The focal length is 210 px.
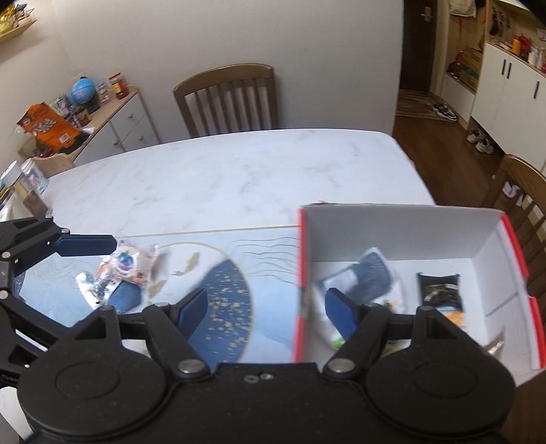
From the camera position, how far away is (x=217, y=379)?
0.159ft

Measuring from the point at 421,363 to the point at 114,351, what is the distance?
0.328 feet

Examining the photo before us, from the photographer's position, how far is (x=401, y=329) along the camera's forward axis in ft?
0.245

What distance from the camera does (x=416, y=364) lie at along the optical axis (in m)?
0.045

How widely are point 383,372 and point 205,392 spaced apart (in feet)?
0.166

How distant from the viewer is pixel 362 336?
0.223ft

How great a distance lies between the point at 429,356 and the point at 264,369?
5.5cm

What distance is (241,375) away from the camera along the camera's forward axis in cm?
5.1

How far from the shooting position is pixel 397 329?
0.248 feet

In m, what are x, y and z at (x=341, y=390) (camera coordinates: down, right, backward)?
(0.043, 0.019, -0.043)

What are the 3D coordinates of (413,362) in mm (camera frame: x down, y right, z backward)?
(42, 45, -47)

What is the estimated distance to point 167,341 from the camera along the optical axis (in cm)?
6.3

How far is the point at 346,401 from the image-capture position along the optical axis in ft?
0.127

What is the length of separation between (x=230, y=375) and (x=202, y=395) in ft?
0.037

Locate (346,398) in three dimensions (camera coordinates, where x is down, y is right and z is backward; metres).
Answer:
(0.044, 0.020, -0.040)

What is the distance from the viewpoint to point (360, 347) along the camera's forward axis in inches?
2.41
